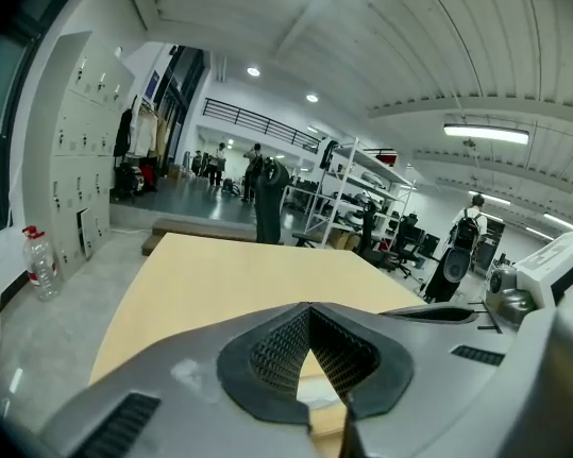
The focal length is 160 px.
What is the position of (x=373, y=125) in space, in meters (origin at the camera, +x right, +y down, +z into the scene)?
(1.625, -1.992, 2.469)

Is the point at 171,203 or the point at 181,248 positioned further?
the point at 171,203

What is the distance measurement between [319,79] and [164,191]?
340.8cm

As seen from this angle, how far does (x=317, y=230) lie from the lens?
2684 millimetres

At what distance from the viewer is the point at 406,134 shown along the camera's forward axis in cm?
243.6

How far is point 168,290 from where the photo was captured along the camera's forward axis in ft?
1.070

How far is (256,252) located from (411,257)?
10.065 ft

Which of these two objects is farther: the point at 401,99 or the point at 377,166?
the point at 377,166

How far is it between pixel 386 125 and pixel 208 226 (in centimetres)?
364.3

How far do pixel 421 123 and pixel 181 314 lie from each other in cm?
355.6

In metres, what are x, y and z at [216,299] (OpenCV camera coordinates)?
(-0.169, 0.167, 0.358)

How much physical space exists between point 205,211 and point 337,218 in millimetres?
2097

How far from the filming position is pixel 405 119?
6.513ft

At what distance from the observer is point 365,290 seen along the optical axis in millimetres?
545

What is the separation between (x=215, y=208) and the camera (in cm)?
275.1

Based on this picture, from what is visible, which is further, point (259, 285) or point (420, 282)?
point (420, 282)

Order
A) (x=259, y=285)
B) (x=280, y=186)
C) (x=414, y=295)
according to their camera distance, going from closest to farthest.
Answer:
(x=259, y=285)
(x=414, y=295)
(x=280, y=186)

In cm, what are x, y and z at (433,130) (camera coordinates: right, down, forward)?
(251.8, -175.1, 184.5)

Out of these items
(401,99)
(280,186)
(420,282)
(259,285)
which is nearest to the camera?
(259,285)

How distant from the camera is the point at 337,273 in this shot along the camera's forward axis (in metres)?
0.639

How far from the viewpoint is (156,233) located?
1683mm

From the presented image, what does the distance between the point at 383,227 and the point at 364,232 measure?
75.46 inches

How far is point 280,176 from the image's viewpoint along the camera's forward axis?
2.864ft
